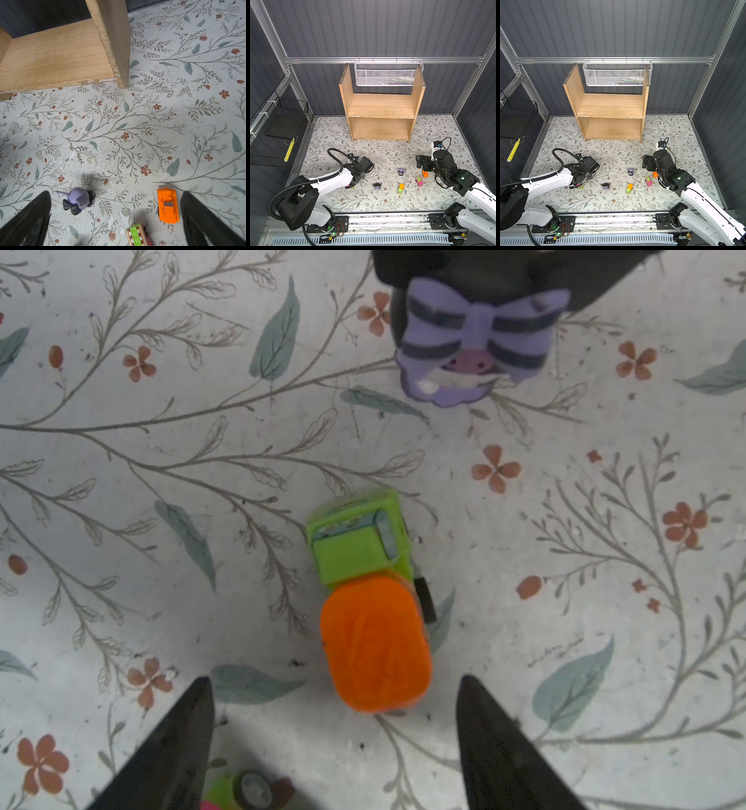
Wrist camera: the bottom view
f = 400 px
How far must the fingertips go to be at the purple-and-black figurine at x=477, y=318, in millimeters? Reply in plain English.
The straight-line distance between the gripper tips and the purple-and-black figurine at x=477, y=318 is 86 millimeters.
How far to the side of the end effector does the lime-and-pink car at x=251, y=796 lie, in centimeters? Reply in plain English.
Compared with the fingertips, the lime-and-pink car at x=251, y=796 sits off to the side by 2.4 centimeters to the left.
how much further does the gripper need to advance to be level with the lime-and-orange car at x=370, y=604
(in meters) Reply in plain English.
Counting only the direction the gripper points, the lime-and-orange car at x=370, y=604 is ahead of the jaw tips by 0.012 meters.
